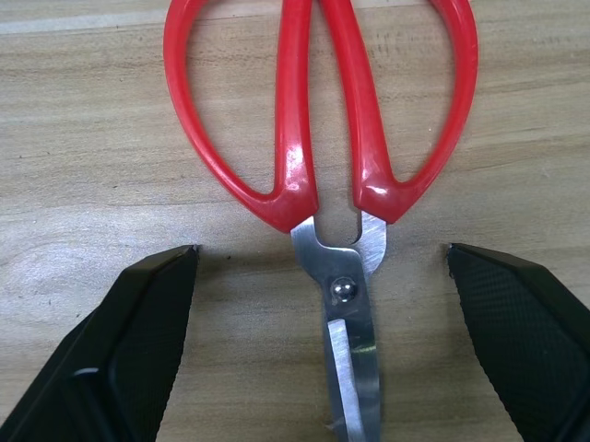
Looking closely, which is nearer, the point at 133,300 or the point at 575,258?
the point at 133,300

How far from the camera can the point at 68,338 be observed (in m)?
0.07

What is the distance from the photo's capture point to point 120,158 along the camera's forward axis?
0.347 ft

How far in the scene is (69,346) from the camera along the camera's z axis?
63 millimetres

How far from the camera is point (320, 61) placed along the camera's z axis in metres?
0.11

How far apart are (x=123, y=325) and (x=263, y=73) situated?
0.08 m

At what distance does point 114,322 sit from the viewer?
6.3cm

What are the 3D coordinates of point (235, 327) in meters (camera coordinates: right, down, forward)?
(-0.017, 0.030, 0.104)

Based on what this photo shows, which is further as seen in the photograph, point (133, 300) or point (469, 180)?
point (469, 180)

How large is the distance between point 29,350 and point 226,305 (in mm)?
59

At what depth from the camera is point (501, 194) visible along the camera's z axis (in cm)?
10.6

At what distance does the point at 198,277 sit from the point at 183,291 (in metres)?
0.02

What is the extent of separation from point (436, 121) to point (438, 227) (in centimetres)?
3.1

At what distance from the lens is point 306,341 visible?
0.340 ft

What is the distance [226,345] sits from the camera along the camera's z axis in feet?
0.34

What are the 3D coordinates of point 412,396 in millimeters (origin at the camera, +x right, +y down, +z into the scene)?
(33, 49, 102)

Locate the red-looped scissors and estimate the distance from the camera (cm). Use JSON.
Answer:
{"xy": [294, 175], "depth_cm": 9.7}
